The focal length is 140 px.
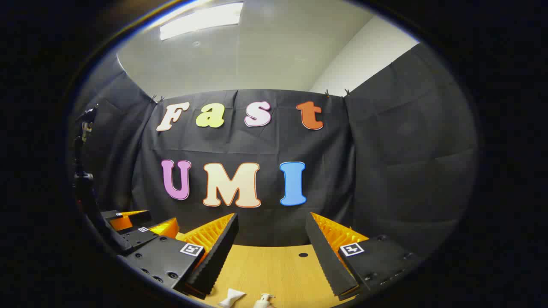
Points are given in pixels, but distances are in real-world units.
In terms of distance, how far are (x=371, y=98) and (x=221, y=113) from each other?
4.041 ft

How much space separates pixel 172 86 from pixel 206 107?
2.598m

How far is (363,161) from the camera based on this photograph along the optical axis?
2.836 feet

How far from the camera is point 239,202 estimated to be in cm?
82.8

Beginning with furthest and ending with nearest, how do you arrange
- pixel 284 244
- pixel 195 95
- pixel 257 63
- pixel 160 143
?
pixel 257 63, pixel 195 95, pixel 160 143, pixel 284 244

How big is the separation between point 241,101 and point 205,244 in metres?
1.210

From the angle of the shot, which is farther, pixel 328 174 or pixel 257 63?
pixel 257 63

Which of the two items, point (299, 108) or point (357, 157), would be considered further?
point (299, 108)

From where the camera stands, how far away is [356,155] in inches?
36.84

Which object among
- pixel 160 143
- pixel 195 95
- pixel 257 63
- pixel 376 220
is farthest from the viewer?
pixel 257 63

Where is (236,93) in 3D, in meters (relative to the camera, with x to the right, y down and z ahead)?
(-0.342, -0.672, 1.108)

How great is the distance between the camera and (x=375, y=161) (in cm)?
74.6

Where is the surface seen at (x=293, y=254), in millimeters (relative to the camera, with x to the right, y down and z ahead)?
(118, 687, 645)

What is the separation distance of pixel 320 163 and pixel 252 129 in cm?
57.7

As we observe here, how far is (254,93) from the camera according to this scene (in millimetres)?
1116

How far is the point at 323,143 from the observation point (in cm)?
97.9

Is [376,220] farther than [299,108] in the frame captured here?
No

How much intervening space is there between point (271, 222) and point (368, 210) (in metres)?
0.688

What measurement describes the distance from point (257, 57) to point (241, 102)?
170.7cm

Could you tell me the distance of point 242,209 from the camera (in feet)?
2.691

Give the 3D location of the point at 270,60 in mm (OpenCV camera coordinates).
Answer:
(-69, -2032, 1944)

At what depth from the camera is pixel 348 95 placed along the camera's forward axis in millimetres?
1045

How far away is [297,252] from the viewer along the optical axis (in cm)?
67.1
